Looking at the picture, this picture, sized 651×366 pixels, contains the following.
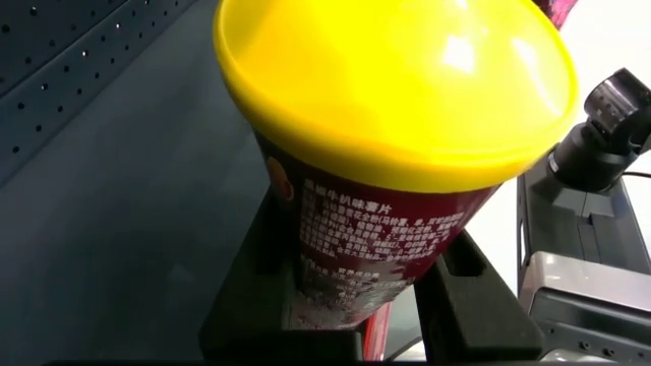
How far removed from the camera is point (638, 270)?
41.7cm

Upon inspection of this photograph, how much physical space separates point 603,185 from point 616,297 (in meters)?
0.150

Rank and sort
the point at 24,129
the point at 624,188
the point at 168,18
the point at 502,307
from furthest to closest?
the point at 624,188
the point at 168,18
the point at 24,129
the point at 502,307

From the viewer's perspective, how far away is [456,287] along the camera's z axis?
0.250 ft

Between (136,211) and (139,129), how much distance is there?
0.085 metres

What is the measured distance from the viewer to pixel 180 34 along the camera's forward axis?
376 mm

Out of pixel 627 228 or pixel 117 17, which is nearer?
pixel 117 17

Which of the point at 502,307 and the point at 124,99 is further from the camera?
the point at 124,99

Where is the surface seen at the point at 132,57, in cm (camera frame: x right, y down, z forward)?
(-19.5, -13.7, 34.3)

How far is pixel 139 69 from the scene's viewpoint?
1.105ft

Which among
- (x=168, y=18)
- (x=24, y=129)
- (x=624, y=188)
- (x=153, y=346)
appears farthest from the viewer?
(x=624, y=188)

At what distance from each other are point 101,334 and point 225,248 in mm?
87

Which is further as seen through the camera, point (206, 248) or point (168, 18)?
point (168, 18)

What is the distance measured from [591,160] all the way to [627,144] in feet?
0.131

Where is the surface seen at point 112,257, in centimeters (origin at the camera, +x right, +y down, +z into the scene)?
(-14.4, 4.7, 22.9)

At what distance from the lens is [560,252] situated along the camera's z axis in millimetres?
429

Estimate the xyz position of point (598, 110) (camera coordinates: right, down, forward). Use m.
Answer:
(0.332, -0.096, 0.396)

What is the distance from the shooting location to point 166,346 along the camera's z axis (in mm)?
204

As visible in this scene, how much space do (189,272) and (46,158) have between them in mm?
158

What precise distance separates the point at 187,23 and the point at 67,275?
0.302 metres

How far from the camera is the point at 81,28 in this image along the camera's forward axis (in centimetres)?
28.4

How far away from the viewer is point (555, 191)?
0.473 metres

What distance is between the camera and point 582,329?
0.393m
